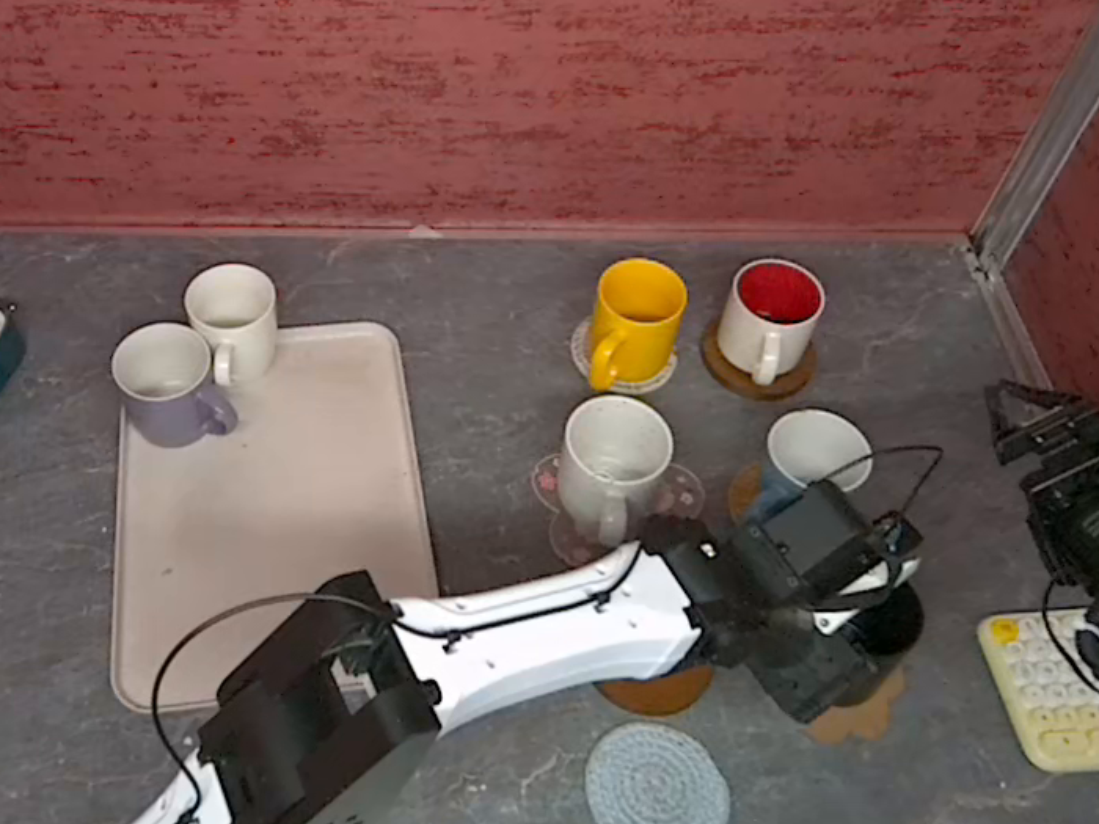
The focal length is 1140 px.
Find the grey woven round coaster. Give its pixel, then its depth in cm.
(653, 794), 86.2 cm
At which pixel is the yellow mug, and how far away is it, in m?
(639, 303), 1.090 m
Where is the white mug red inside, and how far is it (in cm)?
(774, 306), 109.1 cm
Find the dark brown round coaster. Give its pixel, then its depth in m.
(711, 357), 1.125 m
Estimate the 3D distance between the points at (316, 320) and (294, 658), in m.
0.635
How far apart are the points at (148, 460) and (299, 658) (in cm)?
51.8
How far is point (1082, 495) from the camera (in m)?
0.720
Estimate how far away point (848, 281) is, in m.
1.211
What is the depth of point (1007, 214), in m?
1.225
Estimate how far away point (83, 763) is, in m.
0.884
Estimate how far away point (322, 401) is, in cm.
110.0
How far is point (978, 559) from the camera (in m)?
0.996
